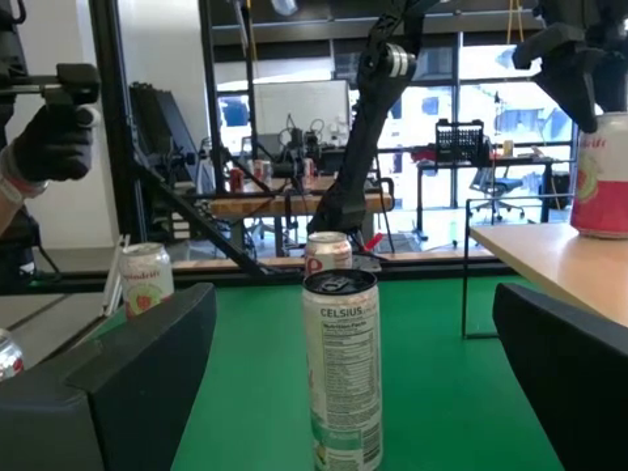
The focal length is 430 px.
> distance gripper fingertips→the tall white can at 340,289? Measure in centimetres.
16.8
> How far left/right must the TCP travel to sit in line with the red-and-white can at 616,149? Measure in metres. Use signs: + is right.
+0.267
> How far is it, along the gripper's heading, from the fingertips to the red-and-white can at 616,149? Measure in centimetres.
30.9
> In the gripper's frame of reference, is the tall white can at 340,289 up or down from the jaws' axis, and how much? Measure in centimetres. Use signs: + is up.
-7.5
